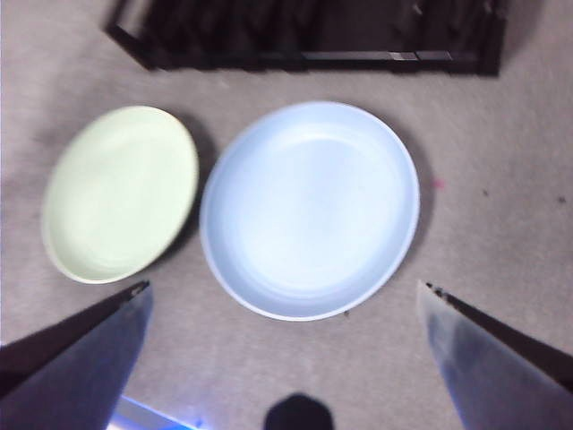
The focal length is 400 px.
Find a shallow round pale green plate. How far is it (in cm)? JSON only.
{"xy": [122, 187], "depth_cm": 46.2}
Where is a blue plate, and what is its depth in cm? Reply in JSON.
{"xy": [311, 203], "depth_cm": 37.8}
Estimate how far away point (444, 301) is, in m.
0.117
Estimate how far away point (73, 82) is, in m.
0.548
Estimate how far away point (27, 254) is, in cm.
48.9
